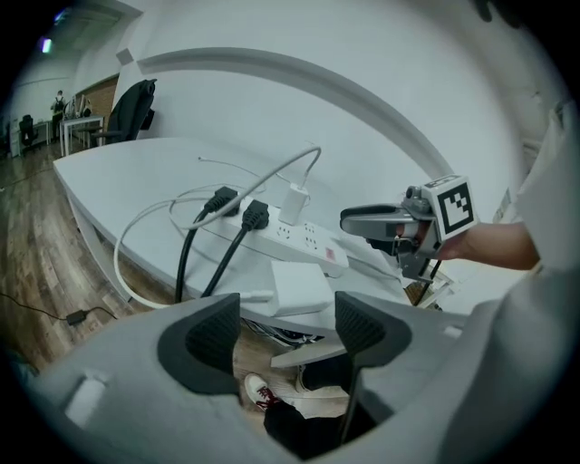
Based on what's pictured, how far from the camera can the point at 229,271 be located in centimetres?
16.8

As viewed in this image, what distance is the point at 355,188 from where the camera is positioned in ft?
3.505

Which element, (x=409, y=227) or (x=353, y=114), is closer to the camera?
(x=409, y=227)

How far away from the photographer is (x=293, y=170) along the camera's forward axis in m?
0.932

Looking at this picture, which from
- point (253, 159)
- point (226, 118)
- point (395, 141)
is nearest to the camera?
point (253, 159)

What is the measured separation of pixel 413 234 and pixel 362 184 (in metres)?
1.065

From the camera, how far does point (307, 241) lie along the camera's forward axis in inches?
8.40

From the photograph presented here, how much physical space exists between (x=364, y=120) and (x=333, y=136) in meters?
0.282

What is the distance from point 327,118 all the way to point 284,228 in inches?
42.70

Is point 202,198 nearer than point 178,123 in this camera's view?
Yes

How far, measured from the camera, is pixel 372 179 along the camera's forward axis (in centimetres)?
100.5

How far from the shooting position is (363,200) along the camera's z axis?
43.49 inches

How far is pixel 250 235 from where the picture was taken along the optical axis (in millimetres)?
184

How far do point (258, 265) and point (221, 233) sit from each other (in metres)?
0.073

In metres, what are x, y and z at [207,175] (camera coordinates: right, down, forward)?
(-0.215, -0.143, 0.316)

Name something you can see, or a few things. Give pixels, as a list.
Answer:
- block [301,286]

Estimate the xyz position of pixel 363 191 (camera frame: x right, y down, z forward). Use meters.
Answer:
(0.637, -0.327, 1.068)

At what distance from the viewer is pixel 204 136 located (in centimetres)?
100.6
